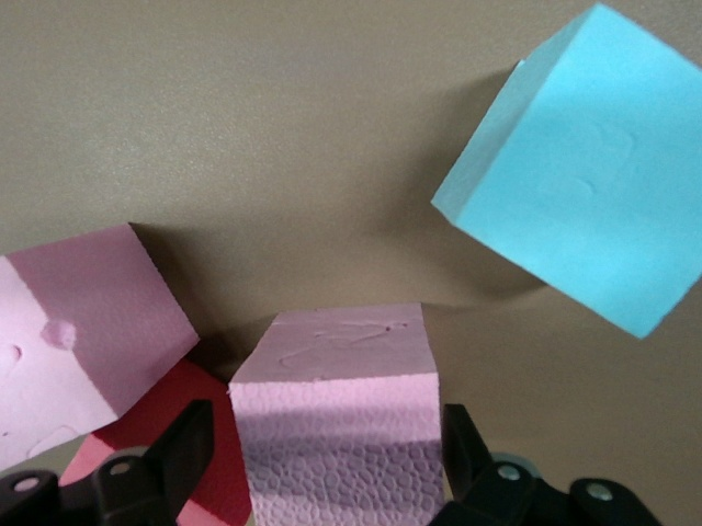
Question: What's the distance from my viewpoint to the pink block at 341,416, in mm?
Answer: 121

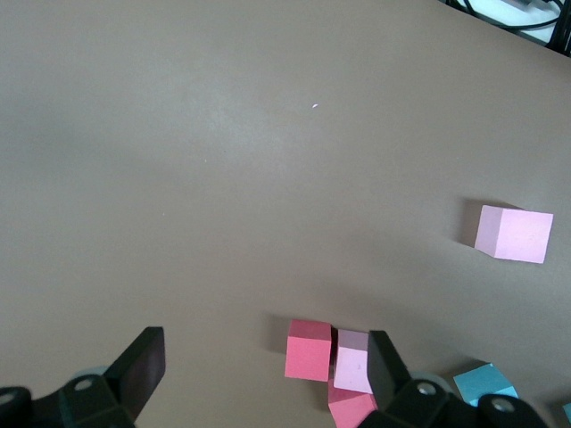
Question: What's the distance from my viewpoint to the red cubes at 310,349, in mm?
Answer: 471

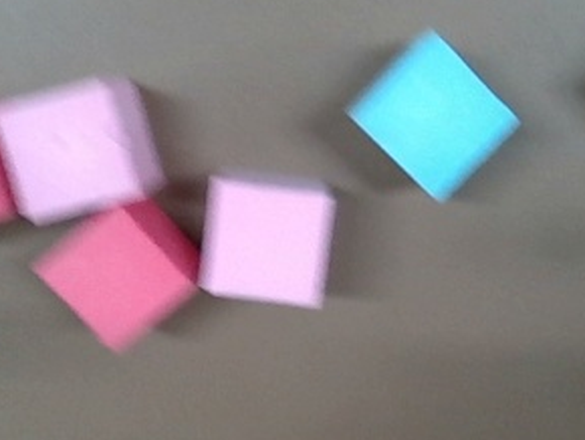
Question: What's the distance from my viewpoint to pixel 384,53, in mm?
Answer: 454

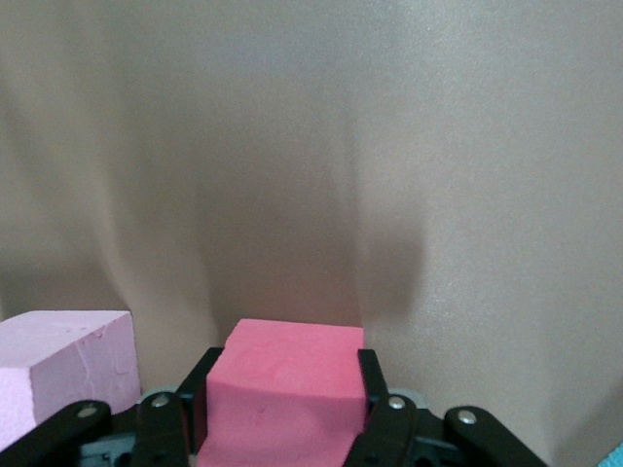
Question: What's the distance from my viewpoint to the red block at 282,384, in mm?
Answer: 128

